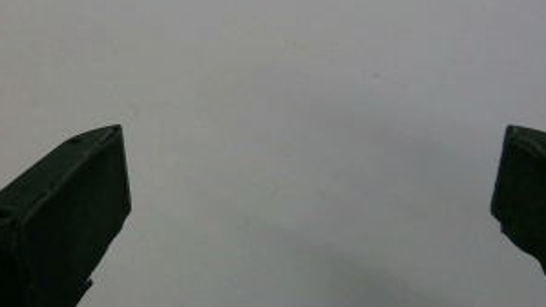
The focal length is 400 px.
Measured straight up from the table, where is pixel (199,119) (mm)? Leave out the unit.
0

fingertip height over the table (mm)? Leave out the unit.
49

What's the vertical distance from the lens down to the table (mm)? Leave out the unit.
138

